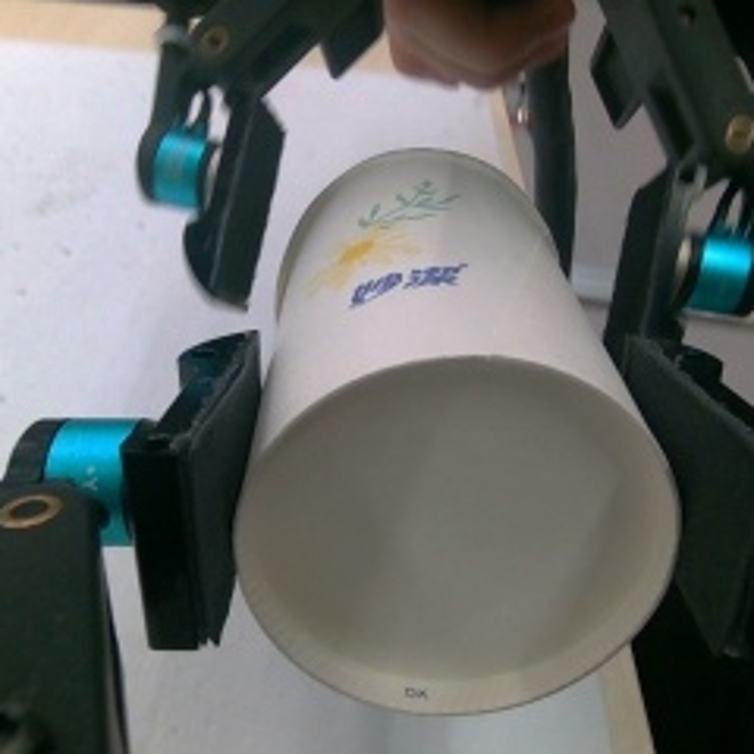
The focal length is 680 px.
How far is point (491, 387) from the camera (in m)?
0.075
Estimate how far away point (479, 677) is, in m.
0.086
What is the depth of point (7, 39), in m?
0.417
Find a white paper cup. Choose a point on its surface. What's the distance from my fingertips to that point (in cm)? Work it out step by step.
Where the fingertips would meet: at (438, 421), depth ≈ 11.4 cm
White paper cup: at (457, 519), depth ≈ 8.0 cm
Forward = object depth − fingertip depth = 8.0 − 11.4 = -3.4 cm
Right of the fingertips ≈ -0.1 cm
Down from the fingertips ≈ 0.9 cm
Distance = √(forward² + right² + down²) = √((-3.4)² + (-0.1)² + 0.9²) = 3.5 cm
